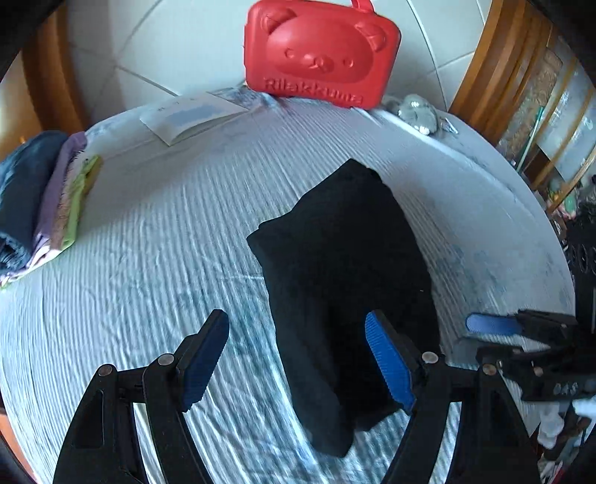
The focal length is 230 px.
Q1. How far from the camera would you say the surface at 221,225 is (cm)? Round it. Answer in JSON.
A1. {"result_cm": 23}

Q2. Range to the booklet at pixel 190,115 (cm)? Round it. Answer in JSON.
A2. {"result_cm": 33}

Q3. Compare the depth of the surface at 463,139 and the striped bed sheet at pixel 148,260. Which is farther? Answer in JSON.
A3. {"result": "surface at 463,139"}

